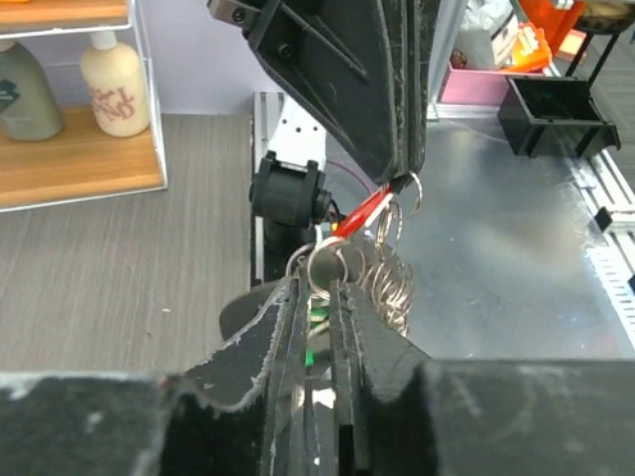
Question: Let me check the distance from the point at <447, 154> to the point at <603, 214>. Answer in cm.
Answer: Approx. 24.5 centimetres.

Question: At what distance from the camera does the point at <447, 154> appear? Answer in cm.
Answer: Approx. 79.6 centimetres.

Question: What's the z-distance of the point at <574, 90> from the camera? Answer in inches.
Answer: Approx. 32.5 inches.

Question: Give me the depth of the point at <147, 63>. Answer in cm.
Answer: Approx. 74.7 centimetres.

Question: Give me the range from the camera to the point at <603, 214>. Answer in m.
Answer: Approx. 0.717 metres.

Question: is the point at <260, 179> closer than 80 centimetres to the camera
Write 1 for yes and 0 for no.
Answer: 1

